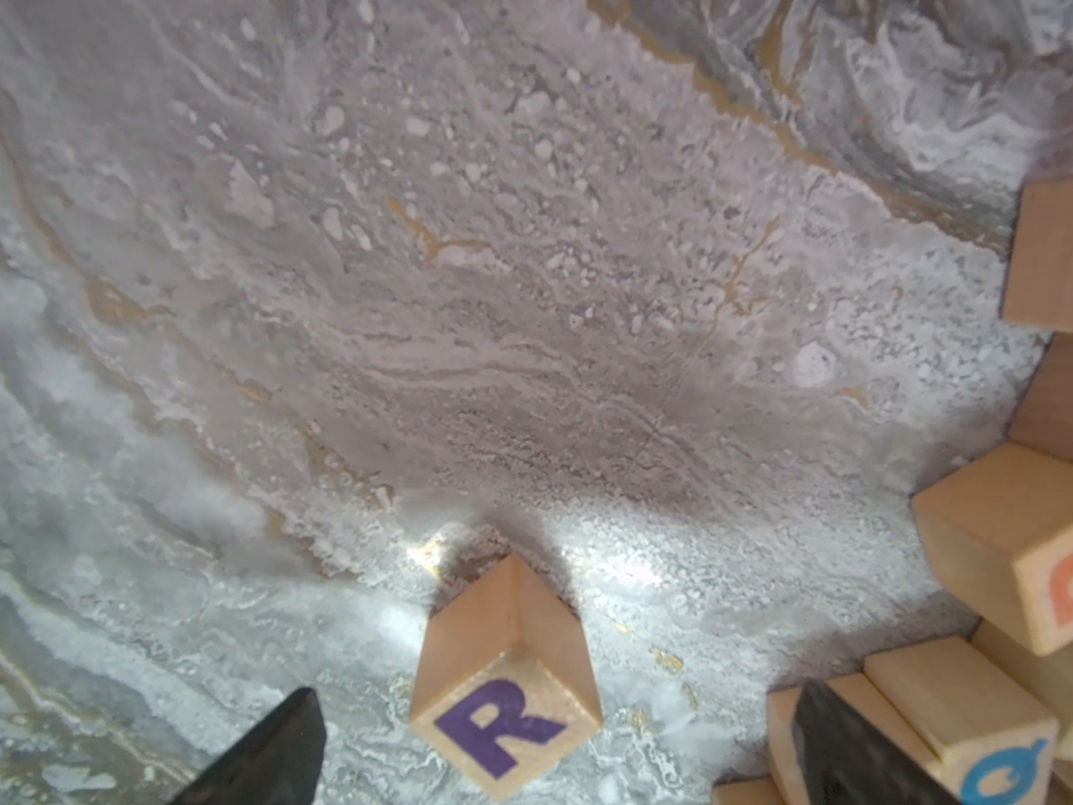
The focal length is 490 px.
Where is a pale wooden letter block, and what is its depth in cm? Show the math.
Position in the image: (505, 705)
Edge pixels: (430, 744), (578, 621)
Span in pixels = sqrt((578 - 430)**2 + (744 - 621)**2) = 192 px
Real span ~ 4.0 cm
Distance = focal length * real span / span in pixels = 490 * 4.0 / 192 = 10.2 cm
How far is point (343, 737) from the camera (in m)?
0.131
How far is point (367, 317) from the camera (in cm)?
10.3
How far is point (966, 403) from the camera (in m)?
0.125
